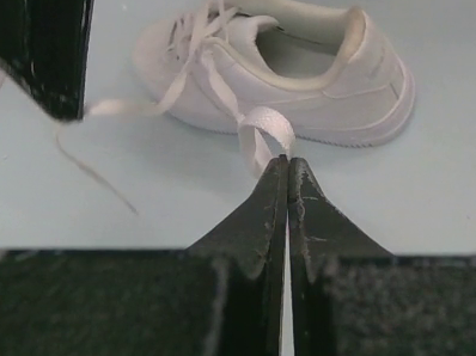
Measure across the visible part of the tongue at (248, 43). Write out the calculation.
True size ≈ 2.9 cm
Opposite edges: (245, 58), (254, 17)
Size in pixels = √((254 − 245)² + (58 − 17)²) = 42 px
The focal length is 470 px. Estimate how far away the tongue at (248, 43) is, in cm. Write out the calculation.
Distance = focal length × true size / size in pixels = 470 × 2.9 / 42 = 32.5 cm
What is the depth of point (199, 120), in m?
0.414
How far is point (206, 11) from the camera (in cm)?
35.4
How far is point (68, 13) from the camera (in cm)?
19.4
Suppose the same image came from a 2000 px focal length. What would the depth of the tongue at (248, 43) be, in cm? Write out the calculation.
Distance = focal length × true size / size in pixels = 2000 × 2.9 / 42 = 138.1 cm
